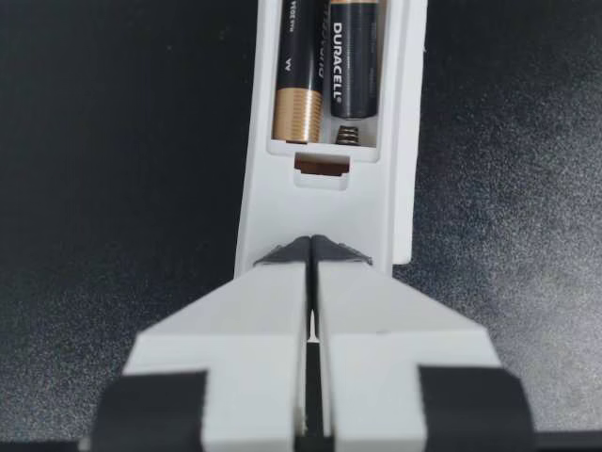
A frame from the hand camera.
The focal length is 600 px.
[request] How much distance separates the camera from the spring (cm)? Answer in a sentence.
[reply] The image puts the spring at a depth of 17.3 cm.
[request] Measure the straight-line distance from the spot at 83,179 to the spot at 483,185. (Unit: cm) Answer in a sentence.
[reply] The distance from the spot at 83,179 to the spot at 483,185 is 12.7 cm.
[request] How far into the scene is the spot at 117,174, counting from the camera (cm)? Answer in a sentence.
[reply] In this image, the depth of the spot at 117,174 is roughly 19.1 cm.
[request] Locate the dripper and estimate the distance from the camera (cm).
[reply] This photo doesn't show any dripper.
